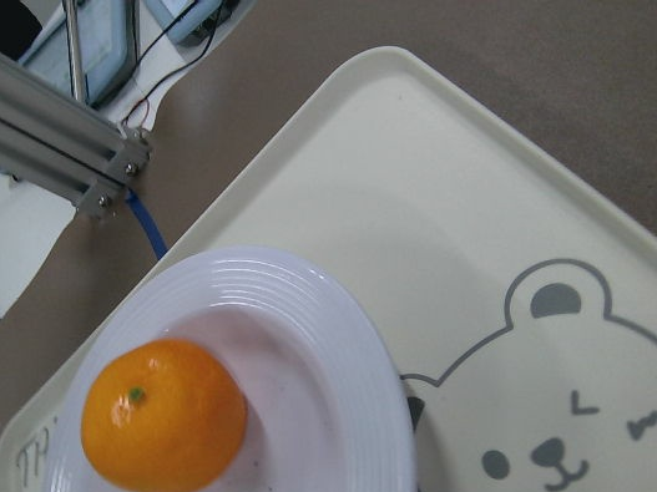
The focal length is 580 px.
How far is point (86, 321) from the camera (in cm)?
42.3
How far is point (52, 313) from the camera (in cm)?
45.8
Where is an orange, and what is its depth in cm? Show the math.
Location: (165, 410)
Edge pixels: (82, 416), (246, 416)
Size in pixels = 246 − 82 = 164 px
Actual size ≈ 6.8 cm
Distance = focal length × actual size / size in pixels = 580 × 6.8 / 164 = 24.0 cm
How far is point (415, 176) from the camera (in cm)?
27.4
